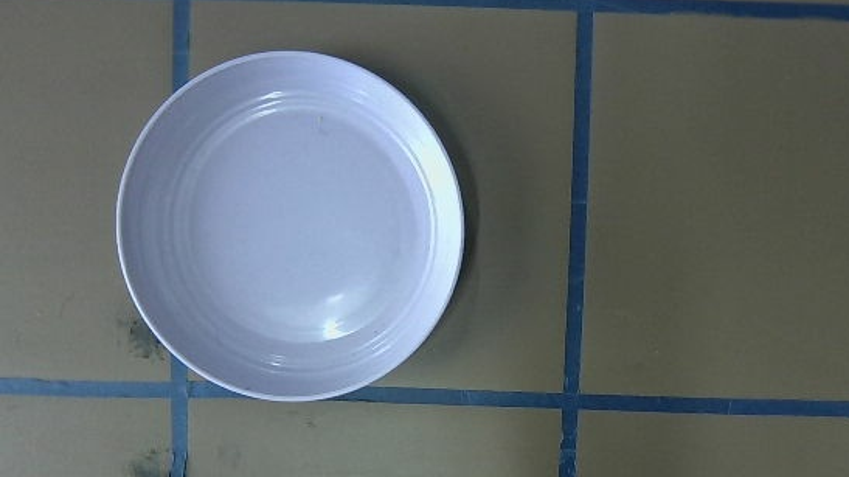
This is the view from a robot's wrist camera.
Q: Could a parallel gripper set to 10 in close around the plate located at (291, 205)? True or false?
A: True.
